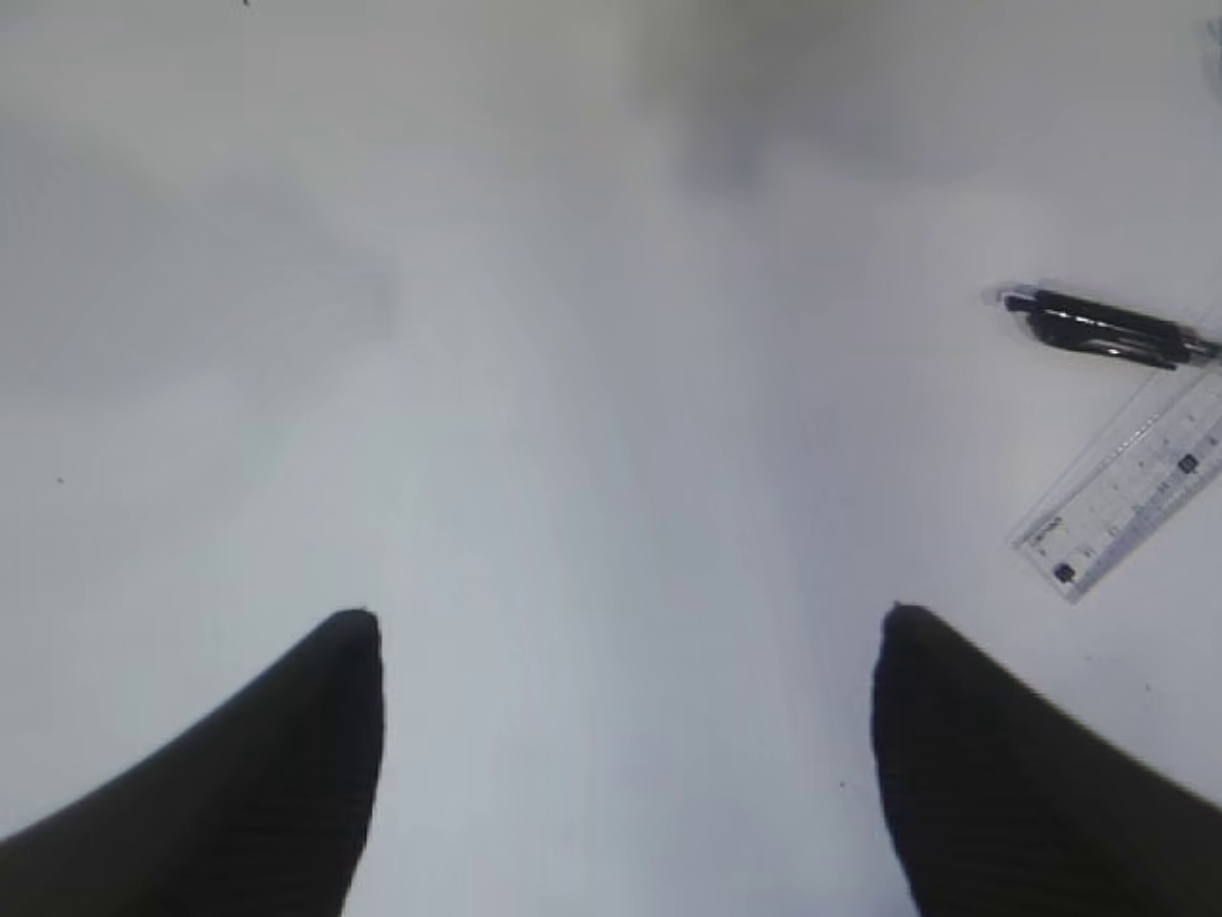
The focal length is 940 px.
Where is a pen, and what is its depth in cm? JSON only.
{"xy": [1096, 327], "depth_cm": 29.1}
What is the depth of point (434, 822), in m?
0.312
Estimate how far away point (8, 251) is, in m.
0.291
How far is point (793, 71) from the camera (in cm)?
28.6
